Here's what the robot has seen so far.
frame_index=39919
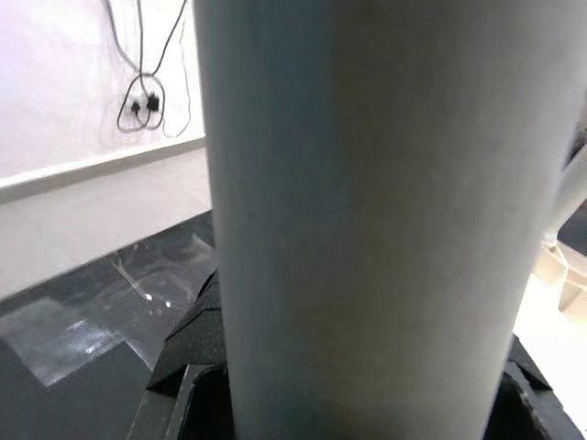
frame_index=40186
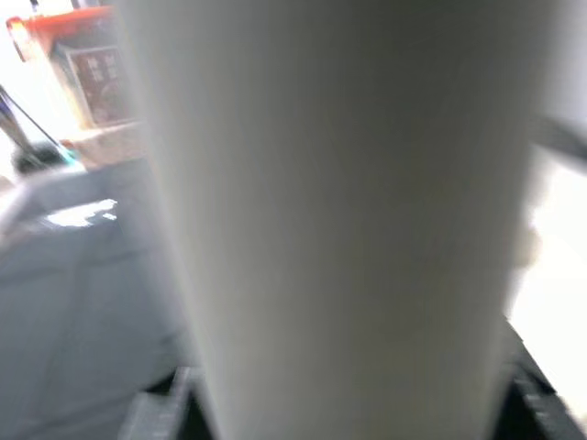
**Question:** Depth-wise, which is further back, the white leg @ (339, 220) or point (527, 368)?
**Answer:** Point (527, 368), I'd say.

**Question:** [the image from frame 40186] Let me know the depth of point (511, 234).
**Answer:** 46 millimetres.

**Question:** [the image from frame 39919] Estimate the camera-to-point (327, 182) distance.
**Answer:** 43 millimetres or so.

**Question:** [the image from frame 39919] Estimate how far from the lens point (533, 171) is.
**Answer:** Its depth is about 44 millimetres.

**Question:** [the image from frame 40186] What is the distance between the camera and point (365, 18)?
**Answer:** The camera is 38 millimetres from point (365, 18).

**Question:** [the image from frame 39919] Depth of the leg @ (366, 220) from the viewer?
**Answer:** Roughly 44 millimetres.

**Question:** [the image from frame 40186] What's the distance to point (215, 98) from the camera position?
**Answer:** 43 millimetres.

